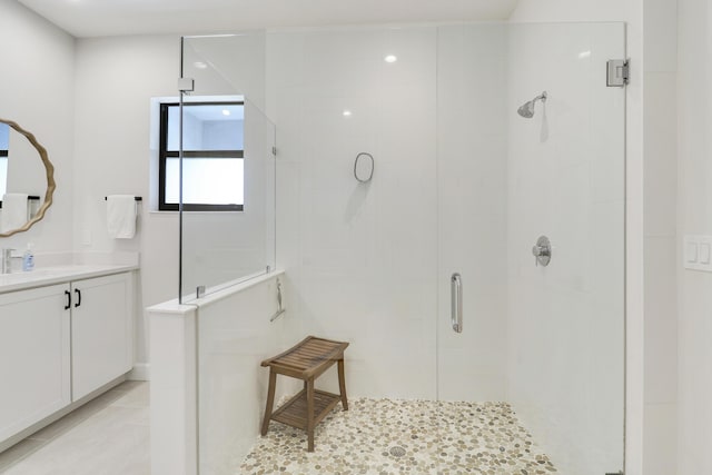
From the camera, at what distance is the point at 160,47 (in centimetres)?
277

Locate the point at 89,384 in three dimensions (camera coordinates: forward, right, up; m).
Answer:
(2.31, -1.72, -0.95)

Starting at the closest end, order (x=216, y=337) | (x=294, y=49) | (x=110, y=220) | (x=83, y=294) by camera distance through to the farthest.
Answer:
(x=216, y=337), (x=294, y=49), (x=83, y=294), (x=110, y=220)

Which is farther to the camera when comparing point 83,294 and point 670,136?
point 83,294

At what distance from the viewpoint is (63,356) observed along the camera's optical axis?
213 centimetres

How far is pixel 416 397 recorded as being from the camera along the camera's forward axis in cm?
181

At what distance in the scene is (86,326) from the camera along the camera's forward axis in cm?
231

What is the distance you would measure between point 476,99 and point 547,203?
0.59 metres

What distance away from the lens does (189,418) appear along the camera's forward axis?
4.47 ft

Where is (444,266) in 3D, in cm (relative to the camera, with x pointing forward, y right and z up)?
(174, 43, -14)

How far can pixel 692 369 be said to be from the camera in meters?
1.15

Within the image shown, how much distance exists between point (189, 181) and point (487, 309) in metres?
1.52

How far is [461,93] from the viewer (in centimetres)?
174

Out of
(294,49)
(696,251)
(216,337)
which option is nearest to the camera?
(696,251)

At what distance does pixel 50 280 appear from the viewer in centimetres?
205

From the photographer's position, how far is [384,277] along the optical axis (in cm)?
179

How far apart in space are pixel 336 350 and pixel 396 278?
1.56 feet

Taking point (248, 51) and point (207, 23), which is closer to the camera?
point (248, 51)

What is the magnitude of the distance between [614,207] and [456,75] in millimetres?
932

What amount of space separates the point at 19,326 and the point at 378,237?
6.36 ft

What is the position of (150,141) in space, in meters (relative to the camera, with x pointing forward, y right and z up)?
(2.77, -1.59, 0.74)

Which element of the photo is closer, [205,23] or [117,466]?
[117,466]

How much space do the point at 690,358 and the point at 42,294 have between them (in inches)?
117
